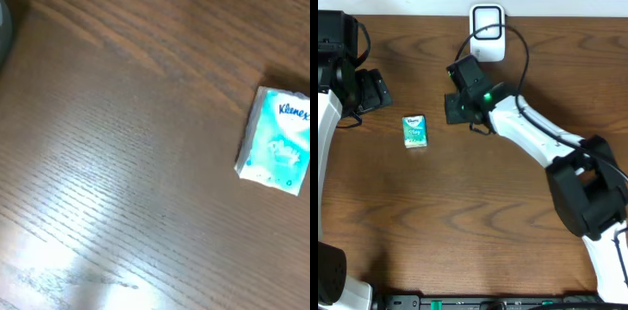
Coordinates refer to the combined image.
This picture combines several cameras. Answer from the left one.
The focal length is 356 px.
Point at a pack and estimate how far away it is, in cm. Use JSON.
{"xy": [282, 139], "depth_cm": 27.4}
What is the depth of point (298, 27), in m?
0.30
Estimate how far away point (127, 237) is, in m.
0.32
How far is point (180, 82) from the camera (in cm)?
30.5
